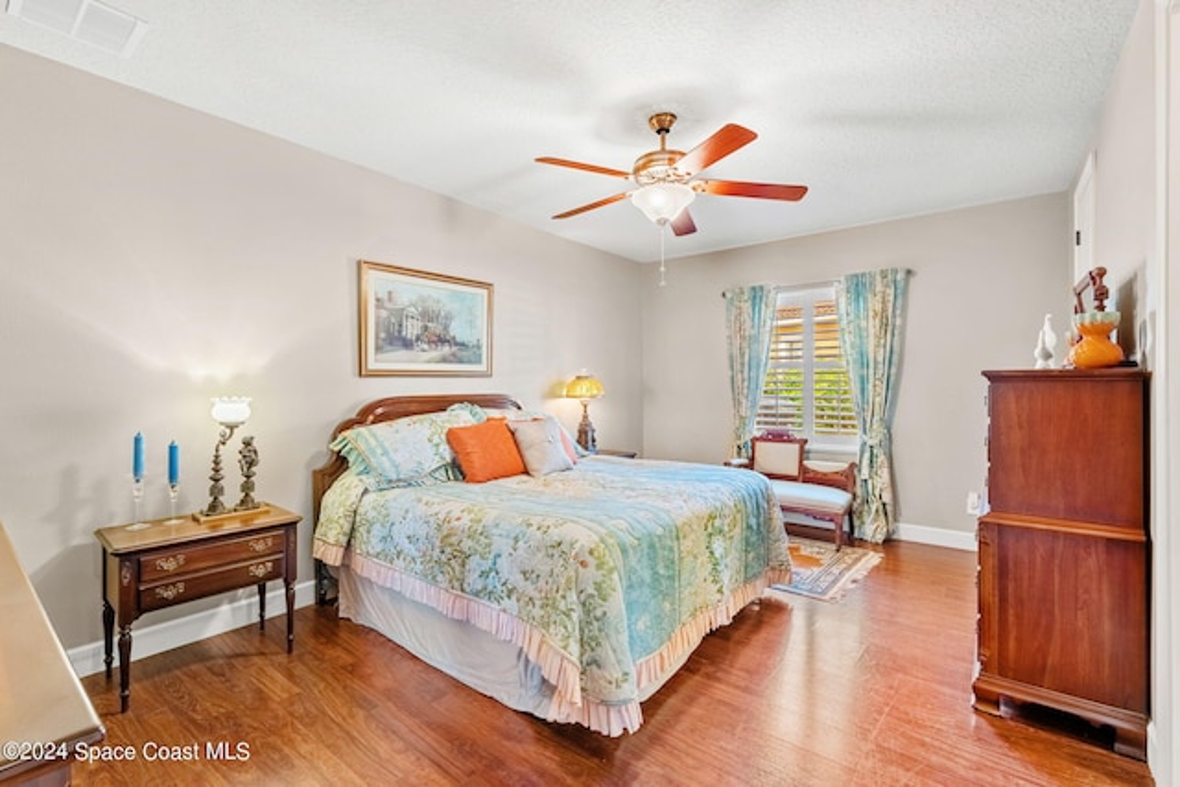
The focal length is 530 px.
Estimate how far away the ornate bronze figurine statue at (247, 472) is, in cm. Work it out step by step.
Edge pixels: (249, 435), (247, 509)
Actual size ≈ 38.4 cm
Size in pixels = √((249 − 247)² + (509 − 435)²) = 74 px
Distance from the camera = focal length × actual size / size in pixels = 530 × 38.4 / 74 = 275.0 cm
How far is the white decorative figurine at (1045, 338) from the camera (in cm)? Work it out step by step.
Edge pixels: (1048, 313), (1043, 368)
Actual size ≈ 24.5 cm
Size in pixels = √((1048 − 1043)² + (368 − 313)²) = 55 px
Distance from the camera = focal length × actual size / size in pixels = 530 × 24.5 / 55 = 236.1 cm
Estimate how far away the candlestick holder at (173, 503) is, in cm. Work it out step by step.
Edge pixels: (173, 483), (174, 524)
Actual size ≈ 20.1 cm
Size in pixels = √((174 − 173)² + (524 − 483)²) = 41 px
Distance from the camera = focal length × actual size / size in pixels = 530 × 20.1 / 41 = 259.8 cm
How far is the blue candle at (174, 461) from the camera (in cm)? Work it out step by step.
Edge pixels: (173, 440), (173, 487)
Actual size ≈ 22.1 cm
Size in pixels = 487 − 440 = 47 px
Distance from the camera = focal length × actual size / size in pixels = 530 × 22.1 / 47 = 249.2 cm
